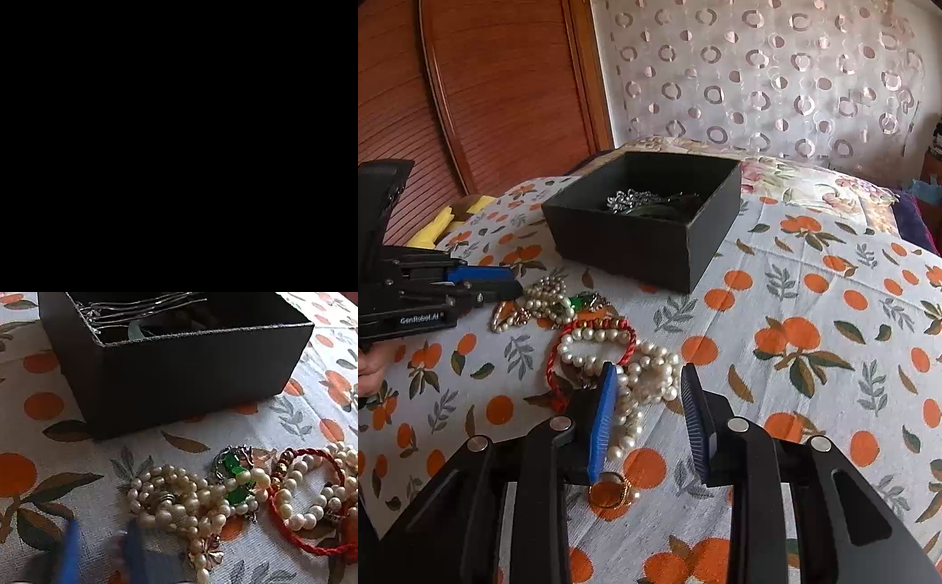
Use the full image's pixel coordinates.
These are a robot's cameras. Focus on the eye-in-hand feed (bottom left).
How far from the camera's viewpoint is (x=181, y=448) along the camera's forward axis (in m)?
0.166

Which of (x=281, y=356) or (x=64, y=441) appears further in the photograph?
(x=281, y=356)

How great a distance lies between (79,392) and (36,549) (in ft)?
0.258

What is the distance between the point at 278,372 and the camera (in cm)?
18.5

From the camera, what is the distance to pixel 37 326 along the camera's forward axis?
8.15 inches

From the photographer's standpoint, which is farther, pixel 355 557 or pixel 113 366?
pixel 355 557

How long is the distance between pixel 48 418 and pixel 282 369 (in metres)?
0.135

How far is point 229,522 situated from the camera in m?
0.145

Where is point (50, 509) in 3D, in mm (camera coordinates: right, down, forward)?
(-53, 30, 128)

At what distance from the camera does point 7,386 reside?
0.166 meters

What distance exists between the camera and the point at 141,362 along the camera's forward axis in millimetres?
127

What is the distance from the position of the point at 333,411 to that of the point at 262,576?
0.139 meters

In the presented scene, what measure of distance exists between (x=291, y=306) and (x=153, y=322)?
86 millimetres

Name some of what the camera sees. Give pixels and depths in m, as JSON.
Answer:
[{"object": "black box", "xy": [189, 371], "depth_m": 0.146}]

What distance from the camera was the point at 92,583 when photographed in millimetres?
113

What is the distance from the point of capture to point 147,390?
142 millimetres

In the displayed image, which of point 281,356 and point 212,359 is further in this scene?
point 281,356

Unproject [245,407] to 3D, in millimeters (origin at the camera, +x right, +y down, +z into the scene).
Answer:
(41, -19, 197)
